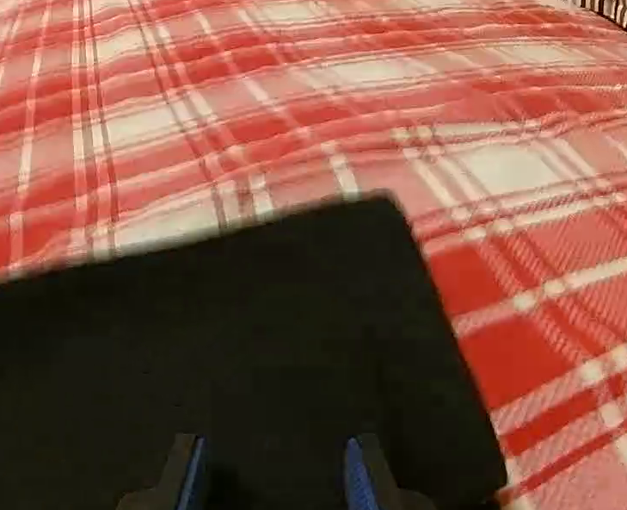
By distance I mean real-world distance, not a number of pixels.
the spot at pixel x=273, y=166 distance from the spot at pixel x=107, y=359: 13.8 cm
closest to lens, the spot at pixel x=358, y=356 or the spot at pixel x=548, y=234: the spot at pixel x=358, y=356
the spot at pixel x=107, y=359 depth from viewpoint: 14.9 cm
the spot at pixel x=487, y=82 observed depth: 33.5 cm
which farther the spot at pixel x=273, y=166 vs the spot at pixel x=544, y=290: the spot at pixel x=273, y=166
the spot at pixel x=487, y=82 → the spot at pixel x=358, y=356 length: 26.5 cm
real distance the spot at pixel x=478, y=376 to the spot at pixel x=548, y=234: 8.4 cm
